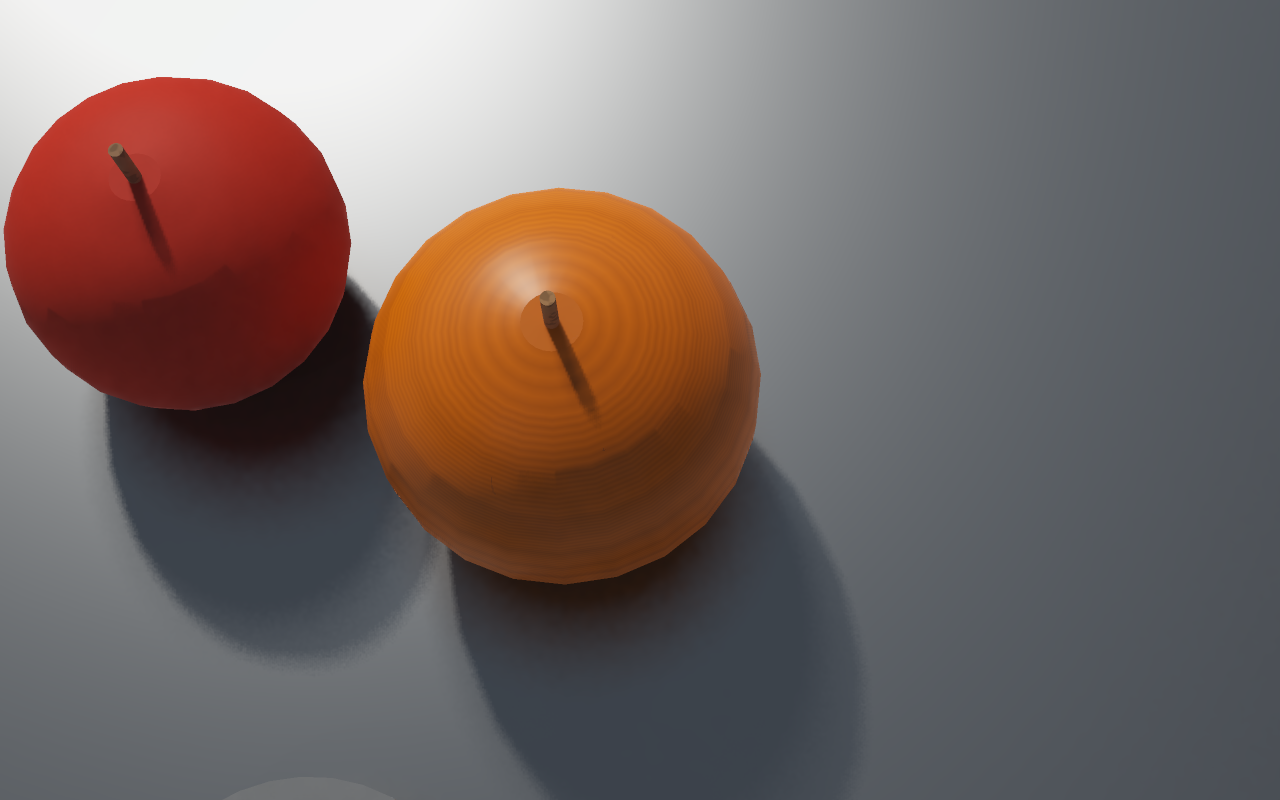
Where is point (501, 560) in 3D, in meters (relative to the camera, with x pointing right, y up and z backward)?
(-0.023, -0.027, -0.270)

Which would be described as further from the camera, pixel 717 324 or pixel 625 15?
pixel 625 15

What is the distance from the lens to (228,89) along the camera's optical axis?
290 millimetres

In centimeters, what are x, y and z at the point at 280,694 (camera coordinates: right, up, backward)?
(-6.8, -5.6, -30.2)

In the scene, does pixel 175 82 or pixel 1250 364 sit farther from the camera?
pixel 1250 364

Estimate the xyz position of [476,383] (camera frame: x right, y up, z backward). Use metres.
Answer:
(-0.026, 0.003, -0.255)

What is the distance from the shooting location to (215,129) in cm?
27.9

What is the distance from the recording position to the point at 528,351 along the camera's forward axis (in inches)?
10.01

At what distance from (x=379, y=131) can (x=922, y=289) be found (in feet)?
0.39

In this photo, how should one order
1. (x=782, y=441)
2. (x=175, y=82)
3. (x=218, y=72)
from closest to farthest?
(x=175, y=82)
(x=782, y=441)
(x=218, y=72)

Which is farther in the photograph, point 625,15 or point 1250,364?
point 625,15

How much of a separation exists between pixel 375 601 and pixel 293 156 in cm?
8.6

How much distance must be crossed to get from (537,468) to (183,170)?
82 millimetres

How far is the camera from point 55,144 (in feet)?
0.92

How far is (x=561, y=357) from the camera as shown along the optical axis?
0.25 meters

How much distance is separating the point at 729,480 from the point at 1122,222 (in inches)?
4.45

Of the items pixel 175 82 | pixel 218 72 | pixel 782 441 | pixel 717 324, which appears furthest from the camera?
pixel 218 72

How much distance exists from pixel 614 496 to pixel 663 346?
26 millimetres

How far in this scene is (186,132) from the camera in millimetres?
277

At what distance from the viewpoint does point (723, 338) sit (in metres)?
0.27

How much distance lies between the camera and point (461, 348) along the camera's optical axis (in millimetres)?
257

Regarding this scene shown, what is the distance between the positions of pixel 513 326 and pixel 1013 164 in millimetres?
132

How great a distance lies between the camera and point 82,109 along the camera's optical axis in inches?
11.20
